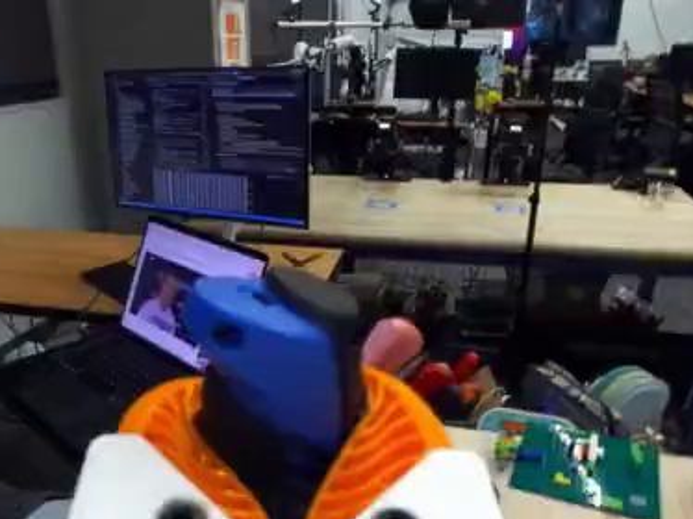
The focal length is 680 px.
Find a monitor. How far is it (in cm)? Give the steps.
Pixel: (206, 123)
Edges: (207, 69), (207, 215)
Span in pixels = 215 - 69 = 146 px
Actual span ≈ 34.4 cm
Distance from the camera = focal length · actual span / span in pixels = 680 · 34.4 / 146 = 160.2 cm
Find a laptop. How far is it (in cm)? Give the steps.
Pixel: (71, 388)
Edges: (37, 431), (229, 243)
Span in pixels = √((229 - 37)² + (431 - 243)²) = 269 px
Actual span ≈ 39.4 cm
Distance from the camera = focal length · actual span / span in pixels = 680 · 39.4 / 269 = 99.6 cm
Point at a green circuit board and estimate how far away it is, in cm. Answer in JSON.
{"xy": [610, 482], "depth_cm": 79.0}
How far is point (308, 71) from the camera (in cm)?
145.1
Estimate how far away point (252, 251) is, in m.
1.03
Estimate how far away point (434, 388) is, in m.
1.14
